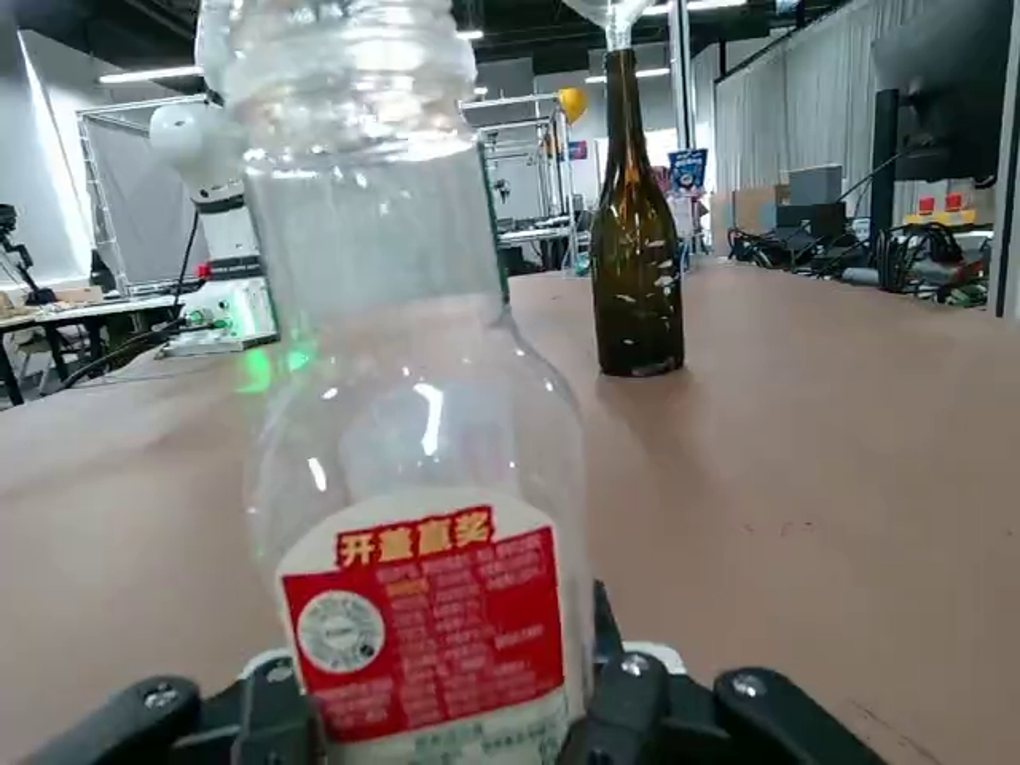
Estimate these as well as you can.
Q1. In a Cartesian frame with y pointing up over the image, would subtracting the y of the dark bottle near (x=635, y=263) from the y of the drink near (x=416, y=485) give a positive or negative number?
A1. negative

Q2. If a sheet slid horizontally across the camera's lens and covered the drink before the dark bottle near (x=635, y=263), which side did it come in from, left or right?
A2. left

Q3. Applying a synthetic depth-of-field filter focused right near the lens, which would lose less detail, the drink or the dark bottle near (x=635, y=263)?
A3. the drink

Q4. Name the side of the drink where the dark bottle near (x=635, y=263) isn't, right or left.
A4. left

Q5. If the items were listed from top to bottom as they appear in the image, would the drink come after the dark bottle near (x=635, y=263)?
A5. yes

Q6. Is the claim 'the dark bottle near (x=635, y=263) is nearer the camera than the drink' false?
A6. yes

